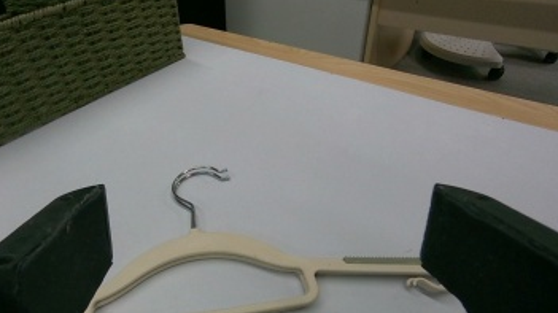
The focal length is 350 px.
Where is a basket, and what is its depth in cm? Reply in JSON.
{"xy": [0, 77], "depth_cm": 36.7}
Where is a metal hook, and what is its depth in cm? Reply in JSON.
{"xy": [220, 173], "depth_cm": 32.8}
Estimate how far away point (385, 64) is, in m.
1.653
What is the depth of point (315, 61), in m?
0.543
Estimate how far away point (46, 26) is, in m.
0.381
